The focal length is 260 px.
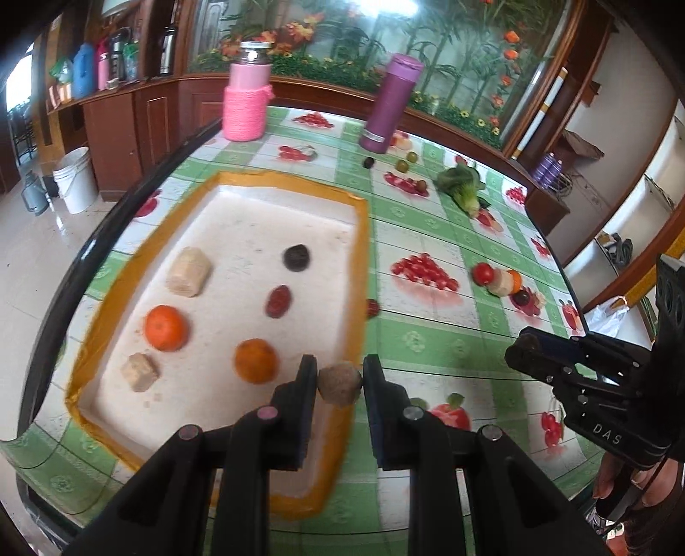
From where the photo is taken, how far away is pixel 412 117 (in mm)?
1014

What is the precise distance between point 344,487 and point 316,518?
0.032m

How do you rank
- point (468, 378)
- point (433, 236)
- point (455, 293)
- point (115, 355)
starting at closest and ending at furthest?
1. point (115, 355)
2. point (468, 378)
3. point (455, 293)
4. point (433, 236)

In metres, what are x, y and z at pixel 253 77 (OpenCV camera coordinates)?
(-0.132, -0.338, 0.288)

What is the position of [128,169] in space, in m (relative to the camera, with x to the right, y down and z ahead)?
(-1.165, -0.693, 0.981)

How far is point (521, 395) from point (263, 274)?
314 mm

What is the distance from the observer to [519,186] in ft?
1.855

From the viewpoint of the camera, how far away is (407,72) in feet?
1.085

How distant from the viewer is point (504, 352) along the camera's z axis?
26.7 centimetres

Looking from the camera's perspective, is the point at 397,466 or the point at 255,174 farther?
the point at 255,174

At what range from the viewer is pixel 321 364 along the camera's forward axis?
20.2 cm

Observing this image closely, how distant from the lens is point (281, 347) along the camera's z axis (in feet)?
0.662

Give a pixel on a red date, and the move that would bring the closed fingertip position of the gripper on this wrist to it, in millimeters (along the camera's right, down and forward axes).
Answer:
[278,301], offset (-49, -29, 80)

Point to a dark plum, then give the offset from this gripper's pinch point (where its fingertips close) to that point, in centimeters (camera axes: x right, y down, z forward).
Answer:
(296, 256), offset (-3.8, -6.9, 10.8)

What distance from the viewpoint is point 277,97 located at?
938 mm

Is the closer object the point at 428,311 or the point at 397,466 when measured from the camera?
the point at 397,466

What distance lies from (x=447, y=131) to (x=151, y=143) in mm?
1531

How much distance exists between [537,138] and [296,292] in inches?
70.58

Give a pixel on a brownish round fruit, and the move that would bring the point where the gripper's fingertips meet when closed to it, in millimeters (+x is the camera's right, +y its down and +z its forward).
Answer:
(339, 383), offset (1, 4, -21)

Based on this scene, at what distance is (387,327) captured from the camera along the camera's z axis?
0.797ft
